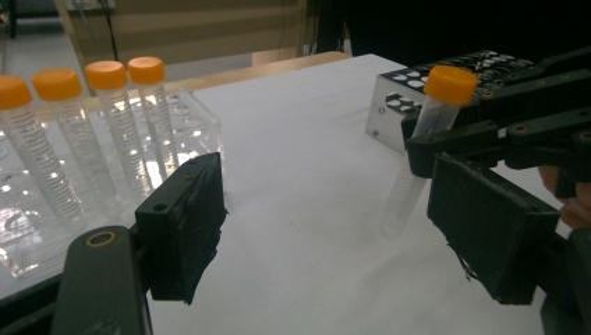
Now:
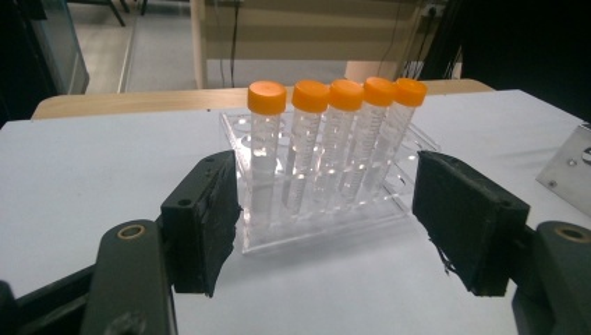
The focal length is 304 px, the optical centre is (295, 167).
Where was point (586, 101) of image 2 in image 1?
[446, 56]
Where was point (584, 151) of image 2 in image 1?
[387, 98]
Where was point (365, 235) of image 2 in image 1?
hidden
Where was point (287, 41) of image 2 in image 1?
[177, 42]
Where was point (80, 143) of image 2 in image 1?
out of view
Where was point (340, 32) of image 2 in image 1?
[230, 26]
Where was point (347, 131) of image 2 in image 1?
[88, 122]
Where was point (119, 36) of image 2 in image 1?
out of view
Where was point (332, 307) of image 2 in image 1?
hidden
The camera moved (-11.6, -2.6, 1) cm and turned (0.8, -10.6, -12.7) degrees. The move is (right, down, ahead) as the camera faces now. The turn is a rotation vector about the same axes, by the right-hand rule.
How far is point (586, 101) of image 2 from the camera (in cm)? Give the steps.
In image 1: (446, 56)
Lens distortion: small
Without the rotation = (446, 56) rotated by (-0.8, 10.6, 12.7) degrees = (547, 94)
Parallax in x = 547 − 586 = -39 px
Pixels from centre = 547 − 295 = 252 px
Depth = (focal length × move right − pixels from centre × move ahead) / parallax = (304 × (-11.6) − 252 × 1) / (-39) = (-3526.4 − 252) / (-39) = -3778.4 / (-39) = 96.9 cm
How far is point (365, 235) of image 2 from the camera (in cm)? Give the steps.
In image 1: hidden, so can't triangulate
Depth by eye ≈ 25.0 cm
